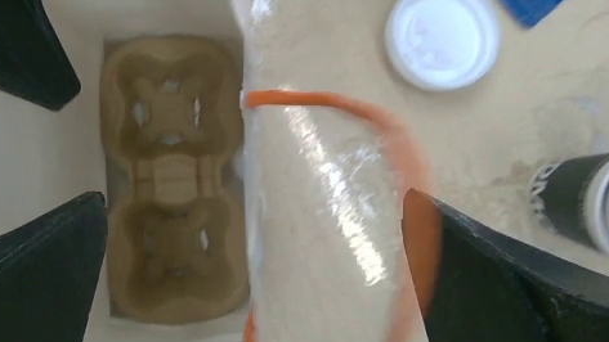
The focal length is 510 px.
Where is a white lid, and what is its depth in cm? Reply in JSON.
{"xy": [442, 30], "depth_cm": 42.2}
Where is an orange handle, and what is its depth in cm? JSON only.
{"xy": [421, 216], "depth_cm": 13.4}
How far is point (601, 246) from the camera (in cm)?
33.6
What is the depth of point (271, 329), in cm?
42.7
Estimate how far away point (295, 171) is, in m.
0.43
